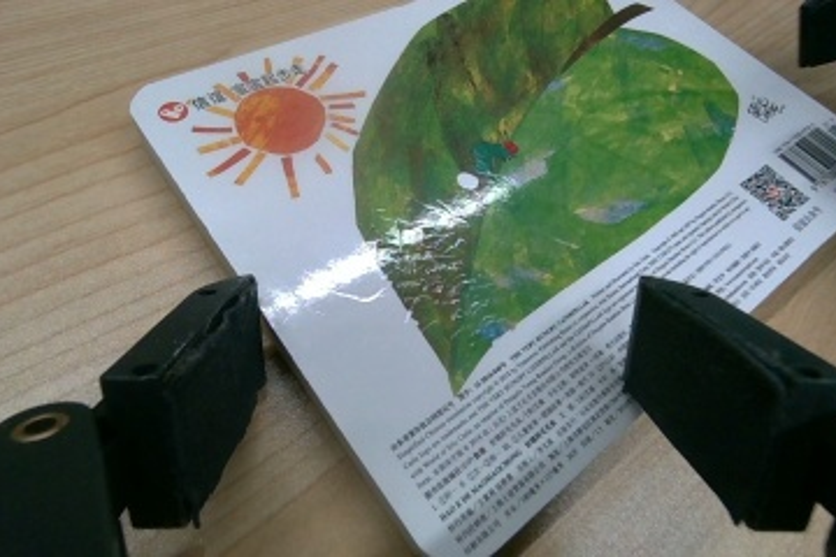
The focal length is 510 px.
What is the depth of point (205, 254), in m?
0.109
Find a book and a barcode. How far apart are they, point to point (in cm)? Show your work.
Book: at (458, 161), depth ≈ 12.1 cm
Barcode: at (809, 154), depth ≈ 15.2 cm
Difference across the image ≈ 11.1 cm
Depth difference = 15.2 − 12.1 = 3.1 cm
Distance = √(difference across the image² + depth difference²) = √(11.1² + 3.1²) = 11.5 cm
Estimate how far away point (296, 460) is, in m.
0.099
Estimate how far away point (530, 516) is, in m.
0.084
